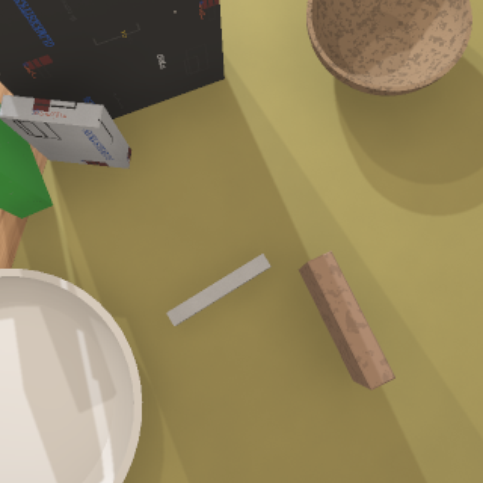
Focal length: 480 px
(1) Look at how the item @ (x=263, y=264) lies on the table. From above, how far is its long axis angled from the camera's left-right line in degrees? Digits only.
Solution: 32
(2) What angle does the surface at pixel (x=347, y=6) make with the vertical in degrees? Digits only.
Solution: 54
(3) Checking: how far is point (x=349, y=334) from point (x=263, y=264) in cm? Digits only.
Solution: 6
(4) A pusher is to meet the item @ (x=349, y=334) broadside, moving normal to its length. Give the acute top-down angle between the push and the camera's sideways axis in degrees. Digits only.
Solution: 26
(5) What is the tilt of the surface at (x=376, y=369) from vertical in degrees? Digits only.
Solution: 90
